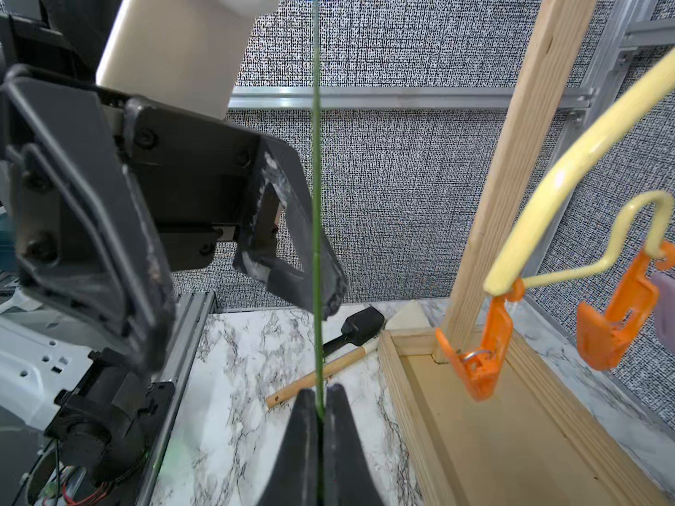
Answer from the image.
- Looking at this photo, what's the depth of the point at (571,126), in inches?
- ~22 in
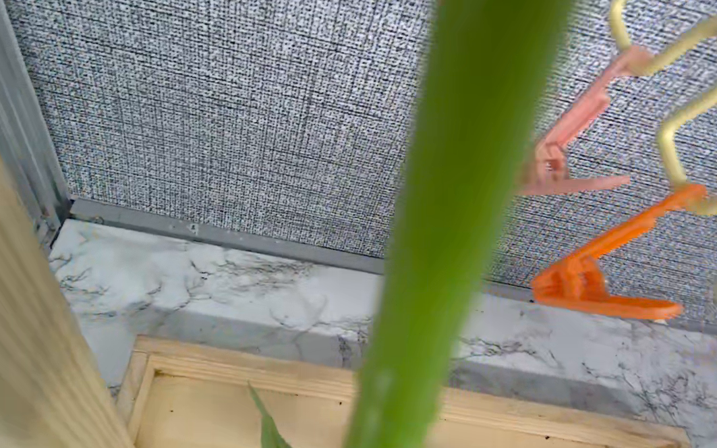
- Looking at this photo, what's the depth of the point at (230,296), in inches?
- ~19 in
